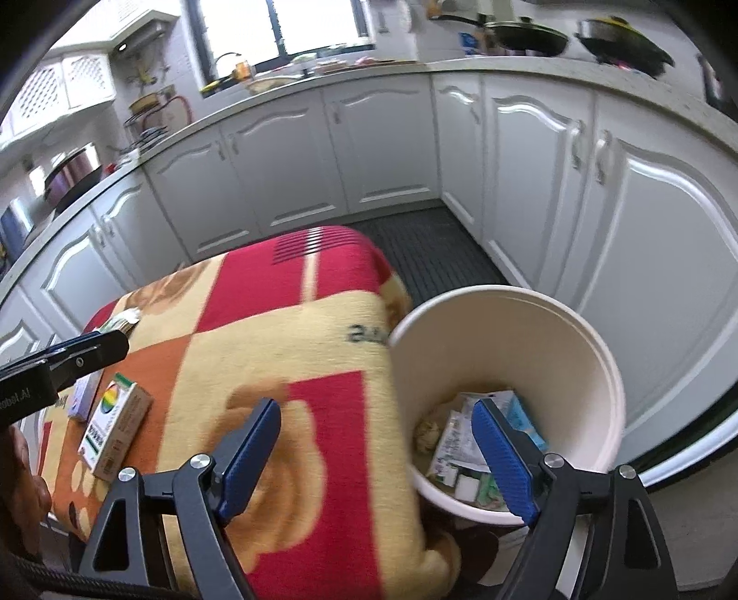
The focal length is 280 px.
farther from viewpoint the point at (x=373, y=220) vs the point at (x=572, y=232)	point at (x=373, y=220)
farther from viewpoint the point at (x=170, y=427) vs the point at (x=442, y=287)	point at (x=442, y=287)
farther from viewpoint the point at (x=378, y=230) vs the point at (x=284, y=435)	point at (x=378, y=230)
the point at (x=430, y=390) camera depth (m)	0.42
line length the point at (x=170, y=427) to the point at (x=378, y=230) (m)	1.24
